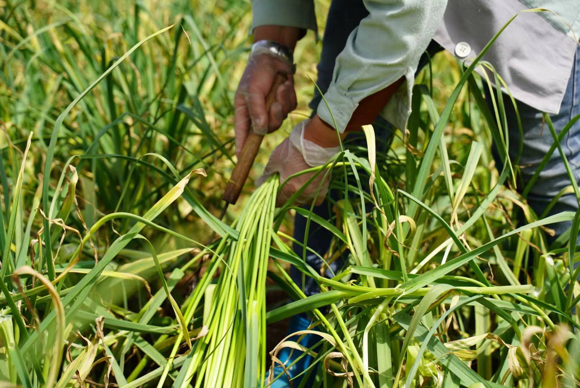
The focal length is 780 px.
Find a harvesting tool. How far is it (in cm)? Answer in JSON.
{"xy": [248, 154], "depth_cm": 107.0}
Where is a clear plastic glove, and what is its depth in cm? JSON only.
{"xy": [257, 96], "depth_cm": 108.8}
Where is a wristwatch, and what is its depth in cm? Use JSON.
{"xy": [272, 50], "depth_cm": 111.5}
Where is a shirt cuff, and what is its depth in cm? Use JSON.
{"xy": [349, 106], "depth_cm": 95.9}
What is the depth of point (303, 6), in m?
1.111
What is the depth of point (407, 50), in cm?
90.5
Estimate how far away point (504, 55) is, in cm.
96.2
